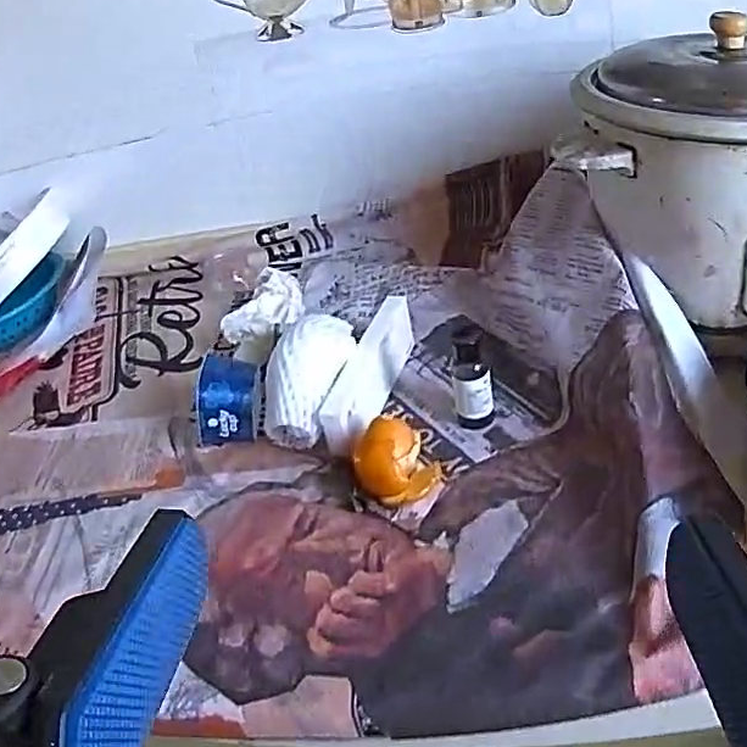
Q1. Taking x as the pixel column, increasing rightward, which object would argmin over x return: the rice cooker or the orange peel?
A: the rice cooker
B: the orange peel
A1. B

Q2. Which way, right or left in the camera view, would the crumpled tissue need to slide to close the horizontal gap with the rice cooker?
A: left
B: right
A2. B

Q3. Splitting the image with a vertical line between the crumpled tissue and the orange peel, is the crumpled tissue in the right or left part?
A: left
B: right
A3. A

Q4. Would the crumpled tissue need a longer hook than the rice cooker to pull it in to the camera?
A: yes
B: no
A4. A

